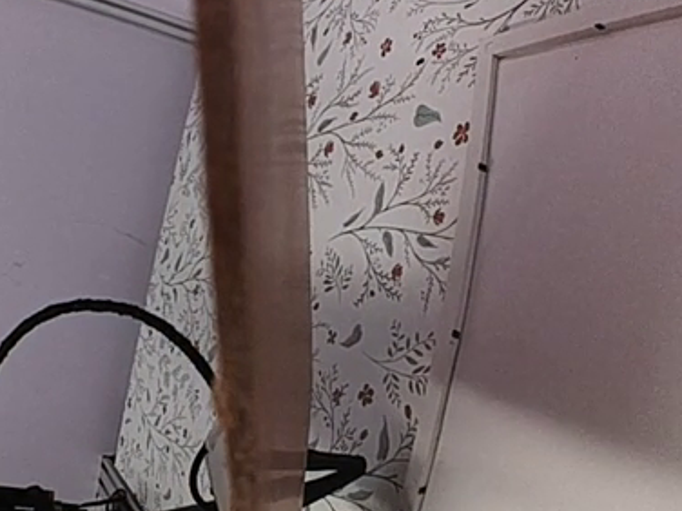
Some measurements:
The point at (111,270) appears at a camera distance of 936 millimetres.
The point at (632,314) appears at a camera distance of 293 millimetres.
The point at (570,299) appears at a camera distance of 327 millimetres.
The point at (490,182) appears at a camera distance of 394 millimetres.
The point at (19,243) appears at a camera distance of 853 millimetres.
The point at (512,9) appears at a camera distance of 400 millimetres.
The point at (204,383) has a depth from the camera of 681 millimetres.
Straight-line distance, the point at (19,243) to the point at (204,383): 410 millimetres.
